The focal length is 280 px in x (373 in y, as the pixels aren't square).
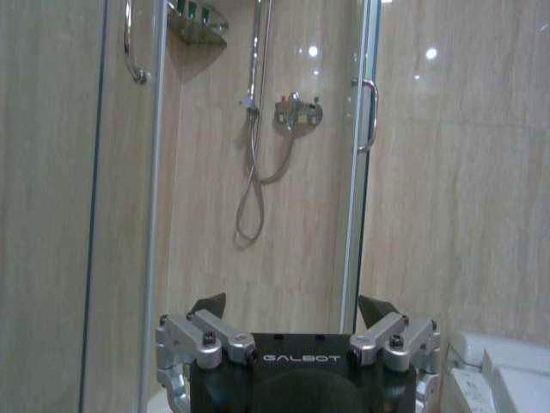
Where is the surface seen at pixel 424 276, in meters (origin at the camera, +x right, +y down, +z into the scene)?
(0.569, 0.200, 1.097)

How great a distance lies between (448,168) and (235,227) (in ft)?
2.907

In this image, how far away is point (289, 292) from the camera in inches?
46.45

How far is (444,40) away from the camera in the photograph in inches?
44.11

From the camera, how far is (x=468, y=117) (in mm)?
1095

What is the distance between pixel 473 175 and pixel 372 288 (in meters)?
0.510

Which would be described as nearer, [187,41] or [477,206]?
[477,206]

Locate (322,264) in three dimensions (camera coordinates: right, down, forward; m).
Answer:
(0.178, 0.173, 1.161)

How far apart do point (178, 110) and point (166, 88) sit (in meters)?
0.105

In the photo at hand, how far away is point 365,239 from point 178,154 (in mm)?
873

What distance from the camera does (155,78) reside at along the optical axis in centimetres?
48.8

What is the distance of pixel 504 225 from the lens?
105.9cm

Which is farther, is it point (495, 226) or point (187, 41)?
point (187, 41)

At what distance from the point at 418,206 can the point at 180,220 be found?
1.019m

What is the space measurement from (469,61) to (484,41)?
75 millimetres

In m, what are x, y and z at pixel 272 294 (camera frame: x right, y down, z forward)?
(-0.030, 0.274, 1.191)

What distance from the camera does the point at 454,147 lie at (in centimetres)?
109.9

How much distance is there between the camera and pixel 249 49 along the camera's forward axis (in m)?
1.247

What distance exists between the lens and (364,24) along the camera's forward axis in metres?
0.782

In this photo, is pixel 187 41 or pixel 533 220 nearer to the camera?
pixel 533 220

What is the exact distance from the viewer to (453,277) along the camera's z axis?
1.080 metres
